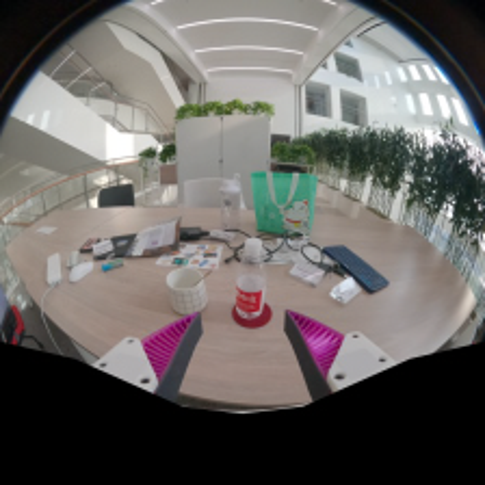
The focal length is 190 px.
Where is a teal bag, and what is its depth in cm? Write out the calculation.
Pixel: (284, 202)
Edge pixels: (254, 202), (312, 202)
Apparent span = 312 - 254 = 58 px
Physical span ≈ 23.7 cm
Depth = focal length · physical span / apparent span = 190 · 23.7 / 58 = 77.6 cm
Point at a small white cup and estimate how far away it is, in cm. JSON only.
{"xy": [187, 297], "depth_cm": 36.7}
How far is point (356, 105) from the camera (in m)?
4.392
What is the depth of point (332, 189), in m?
3.816
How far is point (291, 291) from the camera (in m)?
0.469
